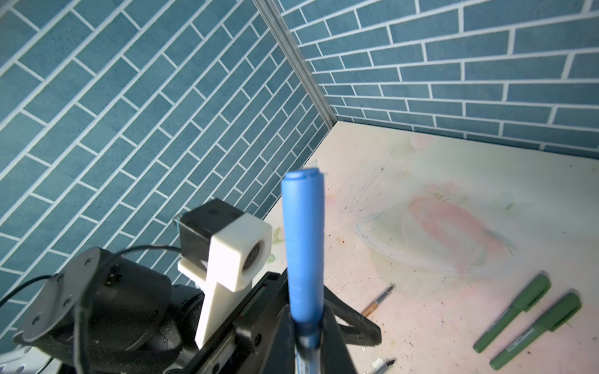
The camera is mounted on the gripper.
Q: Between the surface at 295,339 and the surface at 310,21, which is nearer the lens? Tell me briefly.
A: The surface at 295,339, it seems.
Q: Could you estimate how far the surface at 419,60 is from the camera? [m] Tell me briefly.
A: Roughly 0.410 meters.
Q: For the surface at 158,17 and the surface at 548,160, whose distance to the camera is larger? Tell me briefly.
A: Farther: the surface at 158,17
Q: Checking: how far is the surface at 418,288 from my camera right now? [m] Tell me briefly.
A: Maybe 0.378 meters.
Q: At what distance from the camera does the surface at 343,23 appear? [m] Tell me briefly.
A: Looks like 0.458 meters.
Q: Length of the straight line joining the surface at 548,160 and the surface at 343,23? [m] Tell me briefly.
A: They're about 0.457 meters apart.
